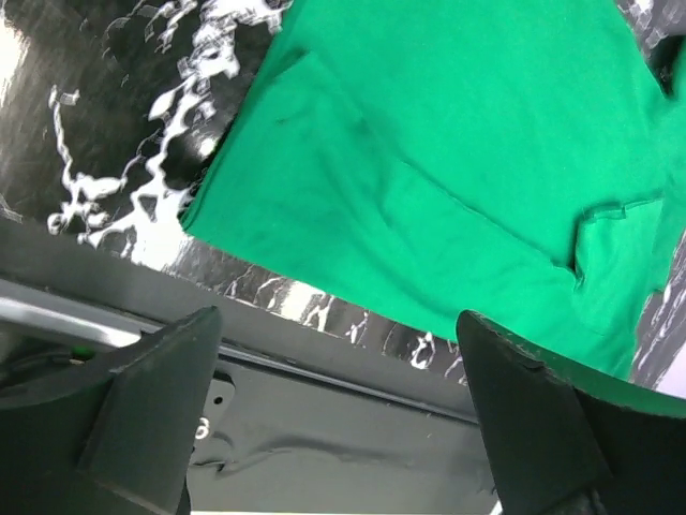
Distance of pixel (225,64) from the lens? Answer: Around 22.1 cm.
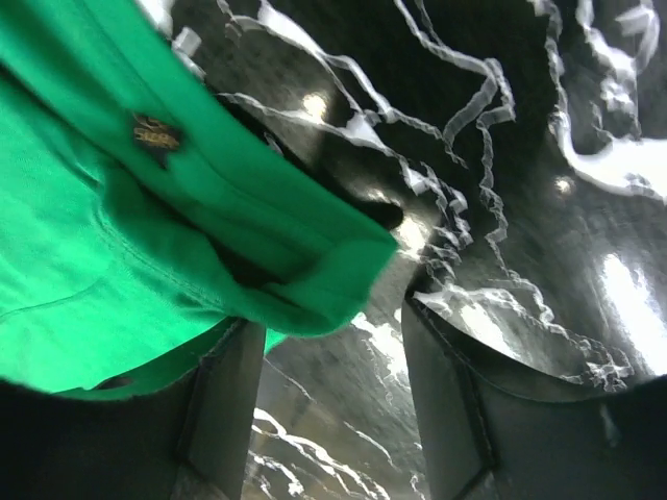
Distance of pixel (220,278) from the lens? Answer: Around 13.5 cm.
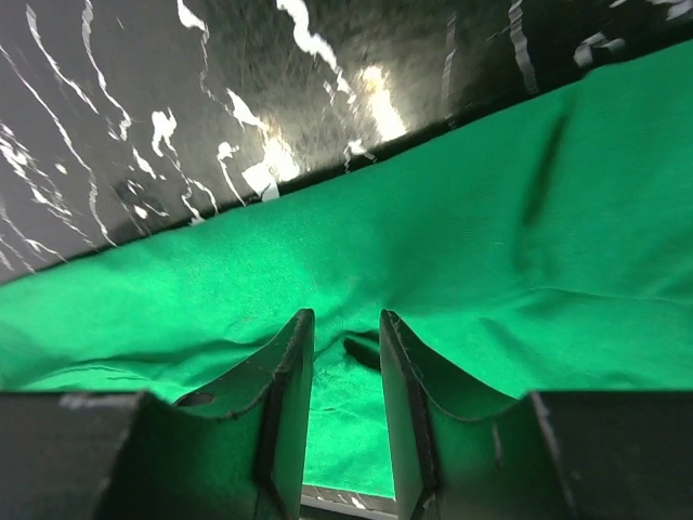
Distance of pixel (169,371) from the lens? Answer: Around 26.8 cm.
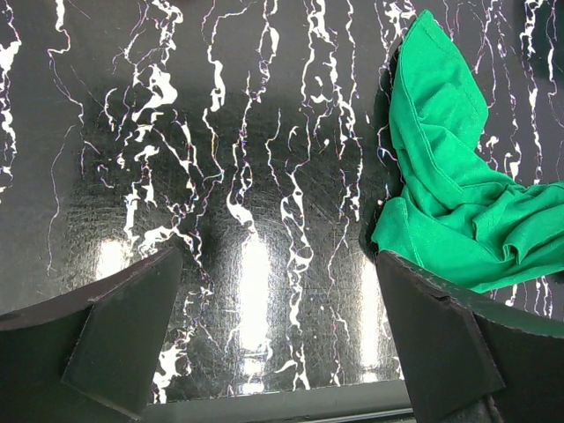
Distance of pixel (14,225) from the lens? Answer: Around 28.2 cm.
